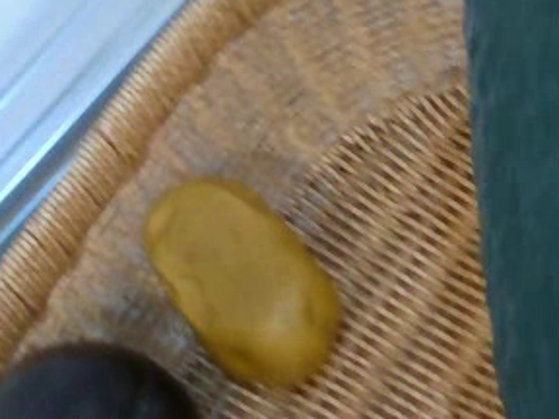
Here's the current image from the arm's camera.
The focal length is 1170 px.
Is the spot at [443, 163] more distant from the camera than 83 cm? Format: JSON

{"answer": false}

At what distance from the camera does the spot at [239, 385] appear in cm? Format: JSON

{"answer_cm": 46.1}

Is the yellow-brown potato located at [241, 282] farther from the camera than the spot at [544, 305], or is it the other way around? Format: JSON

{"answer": "yellow-brown potato located at [241, 282]"}

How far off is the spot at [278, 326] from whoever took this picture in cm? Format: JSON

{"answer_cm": 41.1}

